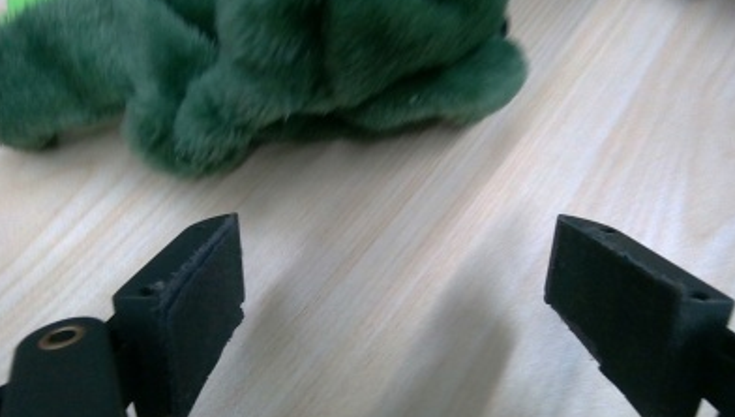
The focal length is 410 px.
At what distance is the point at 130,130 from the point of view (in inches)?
4.17

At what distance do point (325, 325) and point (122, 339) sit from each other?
0.191ft

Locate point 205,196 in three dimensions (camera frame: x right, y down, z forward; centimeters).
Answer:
(-5.1, -0.4, 12.7)

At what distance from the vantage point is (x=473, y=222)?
12.7 centimetres

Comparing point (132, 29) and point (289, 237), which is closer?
point (132, 29)

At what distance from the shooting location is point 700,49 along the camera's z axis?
0.161 meters

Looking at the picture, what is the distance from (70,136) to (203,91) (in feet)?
0.230

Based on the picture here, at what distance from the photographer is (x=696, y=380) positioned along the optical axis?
65 mm

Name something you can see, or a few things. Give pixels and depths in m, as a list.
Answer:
- plush toy (244, 72): 0.090 m

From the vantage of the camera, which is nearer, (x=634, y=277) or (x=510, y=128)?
(x=634, y=277)

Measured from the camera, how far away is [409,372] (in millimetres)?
109

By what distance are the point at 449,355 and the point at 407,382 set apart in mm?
13

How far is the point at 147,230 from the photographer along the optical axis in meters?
0.122

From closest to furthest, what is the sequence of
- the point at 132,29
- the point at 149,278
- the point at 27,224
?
the point at 149,278 < the point at 132,29 < the point at 27,224

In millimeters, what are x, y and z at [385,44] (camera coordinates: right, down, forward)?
(4, -37, 91)

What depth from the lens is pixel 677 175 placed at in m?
0.137

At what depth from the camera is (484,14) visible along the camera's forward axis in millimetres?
100

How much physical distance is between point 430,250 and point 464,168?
3.2cm
